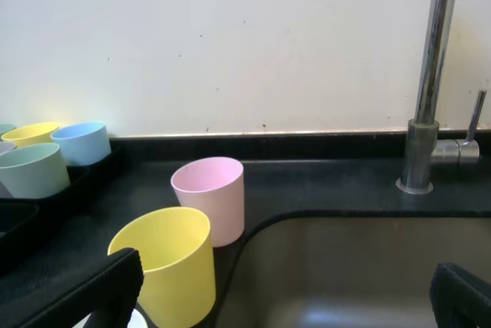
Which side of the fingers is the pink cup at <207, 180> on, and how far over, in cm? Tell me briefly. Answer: 9.3 cm left, roughly.
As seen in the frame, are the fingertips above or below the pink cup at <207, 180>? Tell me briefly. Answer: In the frame, the fingertips are below the pink cup at <207, 180>.
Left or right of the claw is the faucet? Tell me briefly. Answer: Hmm, right.
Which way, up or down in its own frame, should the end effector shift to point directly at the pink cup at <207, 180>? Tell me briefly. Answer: It's down.
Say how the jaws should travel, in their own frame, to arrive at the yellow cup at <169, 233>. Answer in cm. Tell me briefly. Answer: Move 11.0 cm left, 10.6 cm down and 13.9 cm forward.
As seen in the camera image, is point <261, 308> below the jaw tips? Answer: Yes.
